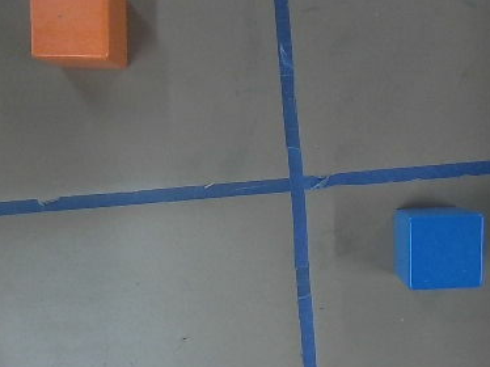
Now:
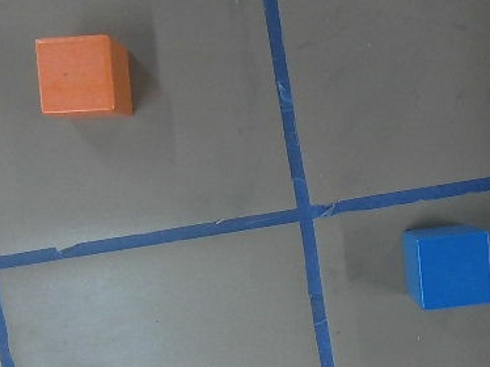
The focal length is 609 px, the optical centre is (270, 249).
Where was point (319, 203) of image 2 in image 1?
[312, 174]
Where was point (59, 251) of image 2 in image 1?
[41, 203]
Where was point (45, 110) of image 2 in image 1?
[35, 53]
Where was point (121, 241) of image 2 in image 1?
[105, 198]
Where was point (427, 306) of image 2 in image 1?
[415, 286]
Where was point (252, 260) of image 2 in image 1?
[239, 227]
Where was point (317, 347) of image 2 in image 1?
[299, 322]
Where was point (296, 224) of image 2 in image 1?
[287, 194]
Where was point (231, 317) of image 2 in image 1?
[213, 285]
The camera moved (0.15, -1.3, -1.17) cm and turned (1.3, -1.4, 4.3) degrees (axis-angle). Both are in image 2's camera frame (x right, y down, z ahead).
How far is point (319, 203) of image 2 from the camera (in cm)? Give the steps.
Match in image 1: (312, 174)
Lens distortion: small
With the camera's turn undone = (312, 174) rotated by (-1.3, 1.4, -4.3) degrees = (322, 184)
Shift in y = 184 - 203 = -19 px
Pixels from centre = 184 - 249 = -65 px
Depth = (focal length * move down - pixels from centre * move ahead) / shift = (609 * (-1.3) - (-65) * (-1.17)) / (-19) = (-791.7 - 76.05) / (-19) = -867.75 / (-19) = 45.7 cm
